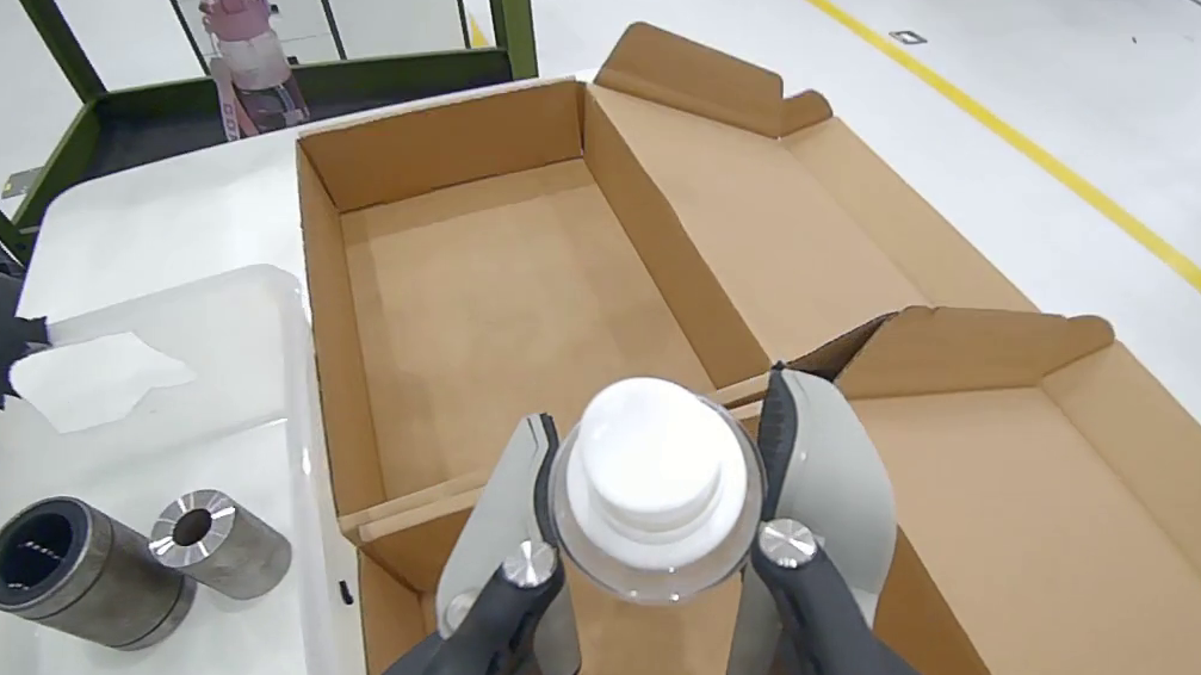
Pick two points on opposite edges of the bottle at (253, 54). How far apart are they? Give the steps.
Actual span ~ 7.2 cm
Edge pixels: (225, 64), (281, 46)
Apparent span = sqrt((281 - 225)**2 + (64 - 46)**2) = 59 px
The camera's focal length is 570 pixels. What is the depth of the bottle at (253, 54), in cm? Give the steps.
Distance from the camera = focal length * actual span / apparent span = 570 * 7.2 / 59 = 69.6 cm
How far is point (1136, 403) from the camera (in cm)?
35.1
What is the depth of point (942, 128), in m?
1.71
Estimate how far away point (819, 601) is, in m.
0.08
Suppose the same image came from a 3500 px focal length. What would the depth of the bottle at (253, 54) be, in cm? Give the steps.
Distance from the camera = focal length * actual span / apparent span = 3500 * 7.2 / 59 = 427.1 cm
